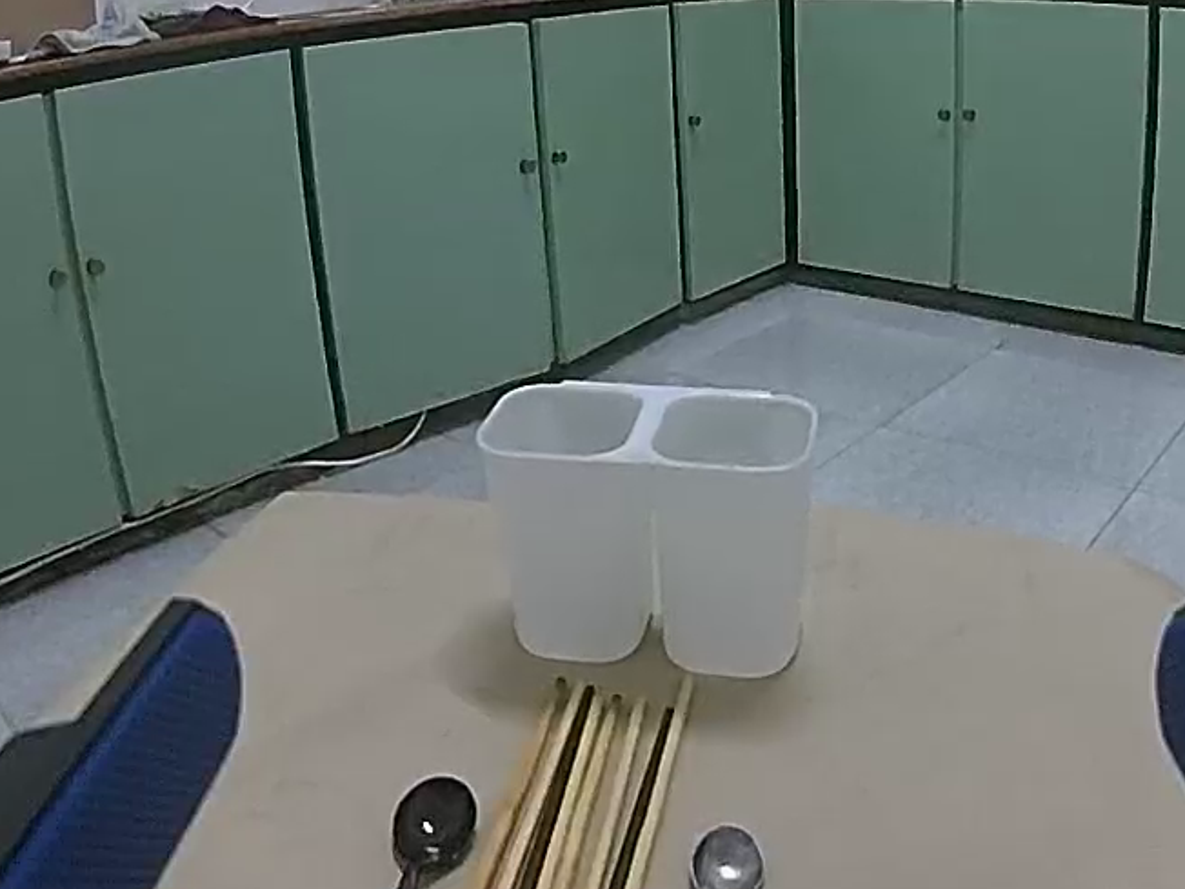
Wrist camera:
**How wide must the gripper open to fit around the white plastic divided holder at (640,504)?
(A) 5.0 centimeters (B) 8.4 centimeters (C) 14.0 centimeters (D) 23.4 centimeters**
C

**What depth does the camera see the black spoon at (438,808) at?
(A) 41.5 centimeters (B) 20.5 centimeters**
A

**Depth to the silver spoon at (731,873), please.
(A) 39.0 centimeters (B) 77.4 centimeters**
A

